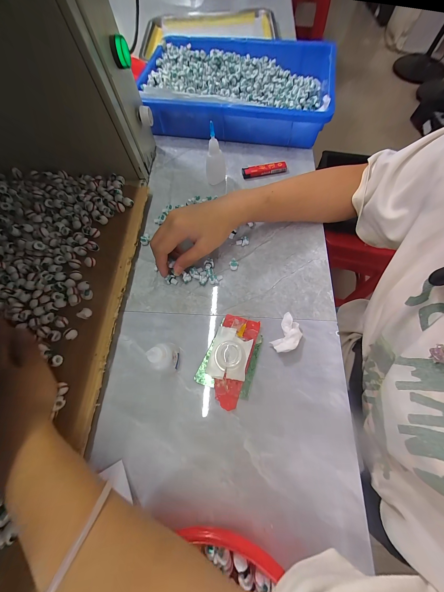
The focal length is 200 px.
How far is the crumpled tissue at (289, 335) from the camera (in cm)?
25.3
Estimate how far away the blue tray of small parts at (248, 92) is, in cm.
40.4
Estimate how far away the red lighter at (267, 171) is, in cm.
36.0
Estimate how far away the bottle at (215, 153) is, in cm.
32.4
